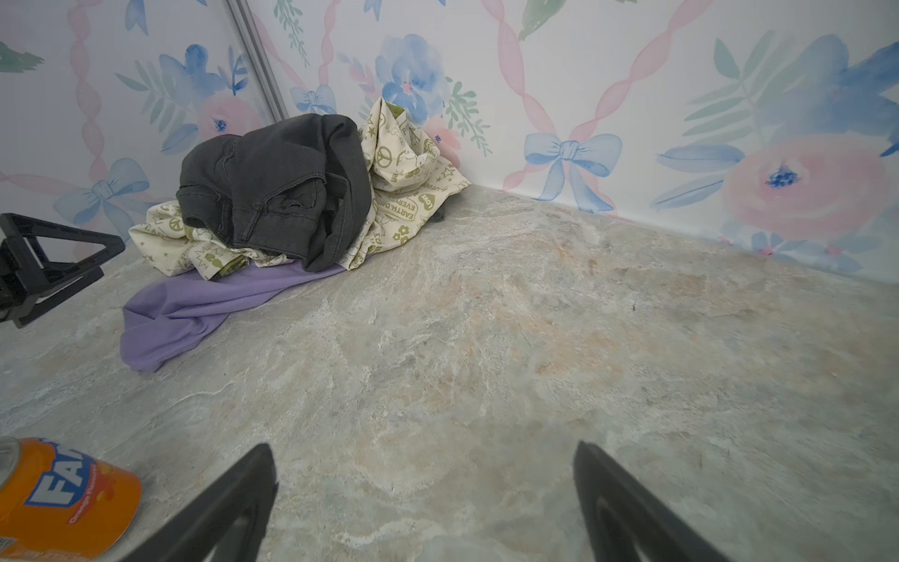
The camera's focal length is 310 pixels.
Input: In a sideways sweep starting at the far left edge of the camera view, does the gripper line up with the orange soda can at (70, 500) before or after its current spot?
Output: before
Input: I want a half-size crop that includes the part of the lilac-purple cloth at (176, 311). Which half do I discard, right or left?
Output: right
